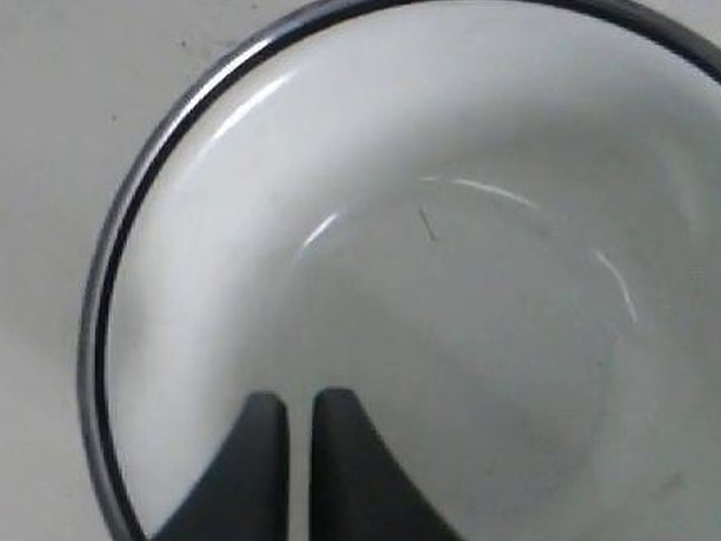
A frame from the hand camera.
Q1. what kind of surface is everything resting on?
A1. a plain, pale surface with a few dark specks

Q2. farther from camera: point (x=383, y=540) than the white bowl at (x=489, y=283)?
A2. nope

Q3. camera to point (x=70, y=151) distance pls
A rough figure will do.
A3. 24 cm

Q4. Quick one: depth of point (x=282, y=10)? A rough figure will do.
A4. 25 cm

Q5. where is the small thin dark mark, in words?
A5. inside the bowl

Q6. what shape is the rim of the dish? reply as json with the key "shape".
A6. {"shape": "round"}

